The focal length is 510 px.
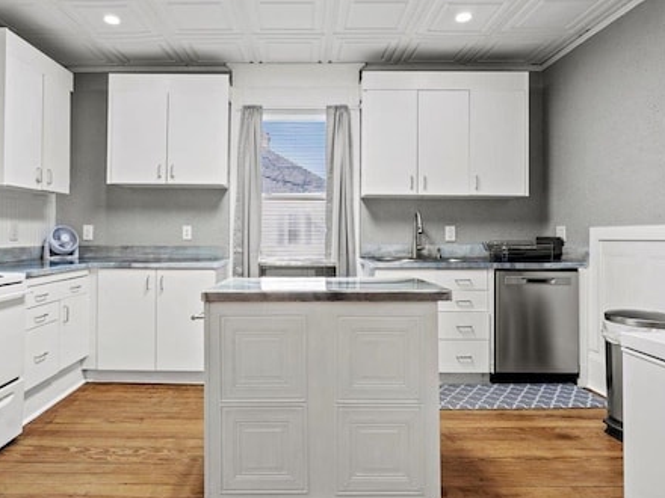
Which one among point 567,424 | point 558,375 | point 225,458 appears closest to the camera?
point 225,458

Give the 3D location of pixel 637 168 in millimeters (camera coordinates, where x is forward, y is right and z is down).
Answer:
(3402, 1933, -522)

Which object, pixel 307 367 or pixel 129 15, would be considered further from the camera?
pixel 129 15

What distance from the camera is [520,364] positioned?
13.2 feet

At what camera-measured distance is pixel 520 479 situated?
2490 mm

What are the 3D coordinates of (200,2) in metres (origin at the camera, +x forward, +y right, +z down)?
(3.20, -0.86, -1.60)

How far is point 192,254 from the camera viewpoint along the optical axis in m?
4.54

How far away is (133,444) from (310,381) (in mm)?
1335

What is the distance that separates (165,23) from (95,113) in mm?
1345

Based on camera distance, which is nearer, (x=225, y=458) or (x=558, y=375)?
(x=225, y=458)

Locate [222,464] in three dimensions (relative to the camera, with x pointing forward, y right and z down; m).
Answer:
(2.02, -0.43, 0.84)

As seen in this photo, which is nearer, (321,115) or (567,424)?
(567,424)

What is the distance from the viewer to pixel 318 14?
344cm

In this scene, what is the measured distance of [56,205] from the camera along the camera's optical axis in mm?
4386

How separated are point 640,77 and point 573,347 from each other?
1.96m

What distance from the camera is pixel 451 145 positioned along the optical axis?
14.1 ft

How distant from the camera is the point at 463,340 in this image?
4017mm

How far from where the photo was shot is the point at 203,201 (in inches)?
178

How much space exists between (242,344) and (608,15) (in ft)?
11.1

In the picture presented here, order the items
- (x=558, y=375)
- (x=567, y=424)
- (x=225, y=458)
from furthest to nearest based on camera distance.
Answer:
(x=558, y=375)
(x=567, y=424)
(x=225, y=458)

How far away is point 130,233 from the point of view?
4480 mm

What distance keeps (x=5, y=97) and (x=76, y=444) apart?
2.20m

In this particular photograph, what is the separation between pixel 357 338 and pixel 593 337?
2.59 m
